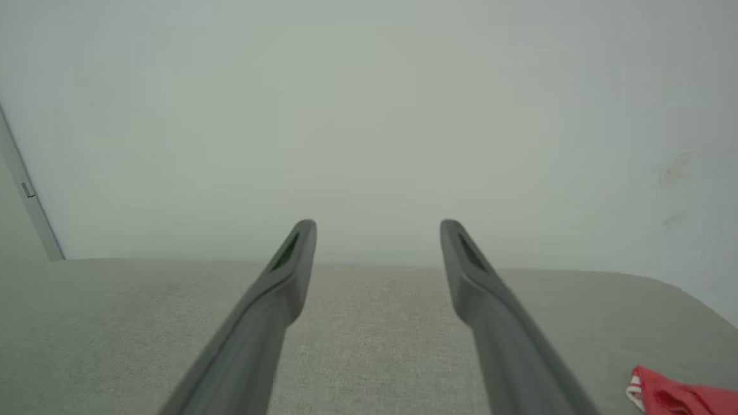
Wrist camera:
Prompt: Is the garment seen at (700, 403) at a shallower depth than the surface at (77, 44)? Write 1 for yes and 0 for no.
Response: 1

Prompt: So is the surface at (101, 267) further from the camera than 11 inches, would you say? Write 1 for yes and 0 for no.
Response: 1

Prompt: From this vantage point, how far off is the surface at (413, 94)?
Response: Somewhere near 54.6 centimetres.

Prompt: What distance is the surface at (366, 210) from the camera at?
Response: 63.5 centimetres or so.

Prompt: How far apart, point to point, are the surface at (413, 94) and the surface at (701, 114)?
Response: I'd say 47.7 centimetres.

